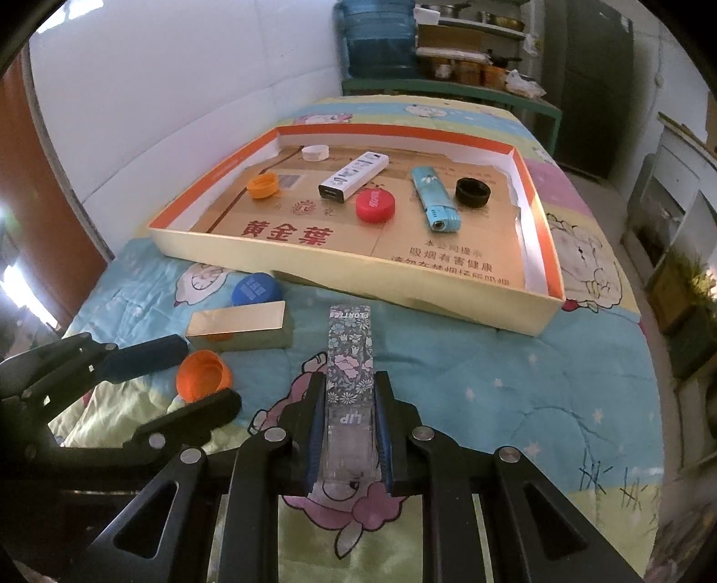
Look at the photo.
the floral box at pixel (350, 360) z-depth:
12 centimeters.
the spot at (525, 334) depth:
14 centimeters.
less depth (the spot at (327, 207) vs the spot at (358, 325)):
The spot at (358, 325).
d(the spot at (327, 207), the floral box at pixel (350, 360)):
14 centimeters.
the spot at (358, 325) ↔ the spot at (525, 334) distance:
9 centimeters.
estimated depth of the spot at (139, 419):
11 centimeters.
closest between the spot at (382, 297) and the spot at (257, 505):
The spot at (257, 505).
